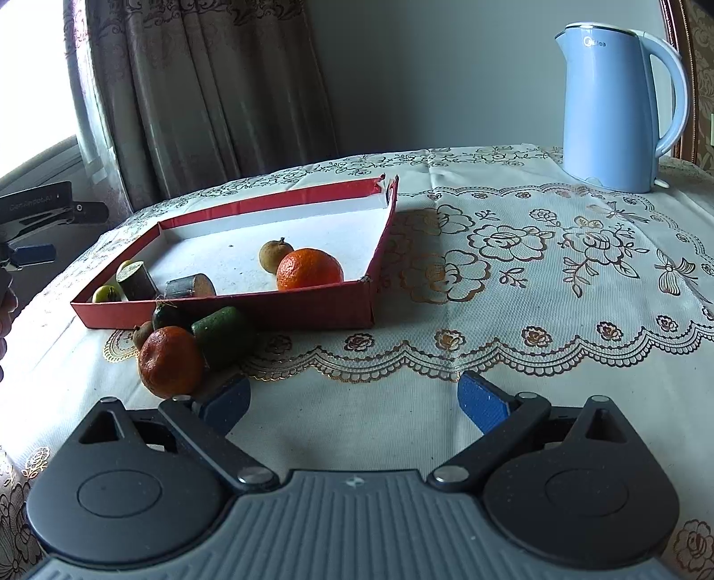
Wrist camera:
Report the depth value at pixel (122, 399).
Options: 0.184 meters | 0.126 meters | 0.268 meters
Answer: 0.184 meters
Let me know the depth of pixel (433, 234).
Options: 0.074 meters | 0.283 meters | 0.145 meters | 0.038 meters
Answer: 0.283 meters
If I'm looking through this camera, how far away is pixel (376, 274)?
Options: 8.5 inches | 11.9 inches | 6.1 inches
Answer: 8.5 inches
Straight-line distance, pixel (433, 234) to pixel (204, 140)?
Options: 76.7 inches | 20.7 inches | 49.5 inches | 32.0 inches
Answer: 32.0 inches
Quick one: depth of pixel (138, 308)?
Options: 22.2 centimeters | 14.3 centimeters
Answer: 22.2 centimeters
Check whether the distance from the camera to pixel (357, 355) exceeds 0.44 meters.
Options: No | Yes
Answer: No
